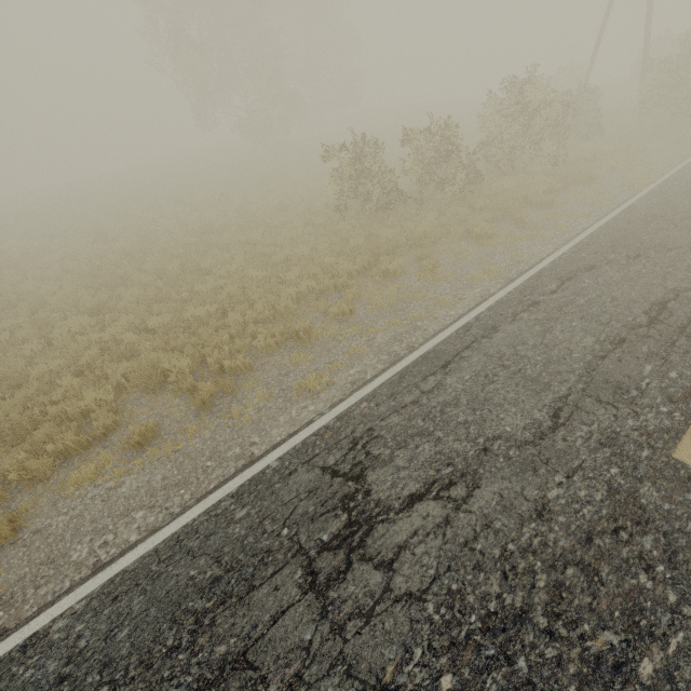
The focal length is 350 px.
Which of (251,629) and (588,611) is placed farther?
(251,629)

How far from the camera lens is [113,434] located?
6180mm

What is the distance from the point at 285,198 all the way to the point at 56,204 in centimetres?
2060

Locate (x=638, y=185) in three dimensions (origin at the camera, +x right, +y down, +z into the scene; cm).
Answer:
(951, -520, 1120)

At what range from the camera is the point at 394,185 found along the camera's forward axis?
12195 mm

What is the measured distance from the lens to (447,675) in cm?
288

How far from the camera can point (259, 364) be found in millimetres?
7105

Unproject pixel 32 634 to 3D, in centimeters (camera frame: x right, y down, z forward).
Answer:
(-337, 311, 372)

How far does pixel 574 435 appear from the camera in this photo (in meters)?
4.41

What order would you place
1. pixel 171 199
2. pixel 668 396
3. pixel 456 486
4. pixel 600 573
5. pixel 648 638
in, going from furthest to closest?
pixel 171 199 → pixel 668 396 → pixel 456 486 → pixel 600 573 → pixel 648 638

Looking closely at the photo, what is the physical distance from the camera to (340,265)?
9469mm

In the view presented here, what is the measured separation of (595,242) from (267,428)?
29.0 ft

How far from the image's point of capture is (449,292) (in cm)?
812

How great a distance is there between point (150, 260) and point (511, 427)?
1299 cm

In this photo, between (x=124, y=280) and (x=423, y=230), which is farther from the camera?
(x=124, y=280)

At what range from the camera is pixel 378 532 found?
3.88 metres

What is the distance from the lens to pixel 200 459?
5.43m

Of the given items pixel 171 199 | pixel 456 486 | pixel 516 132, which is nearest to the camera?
pixel 456 486

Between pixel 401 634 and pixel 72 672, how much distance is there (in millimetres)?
3219

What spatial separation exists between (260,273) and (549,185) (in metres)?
10.3

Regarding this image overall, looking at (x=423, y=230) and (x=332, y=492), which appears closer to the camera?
(x=332, y=492)
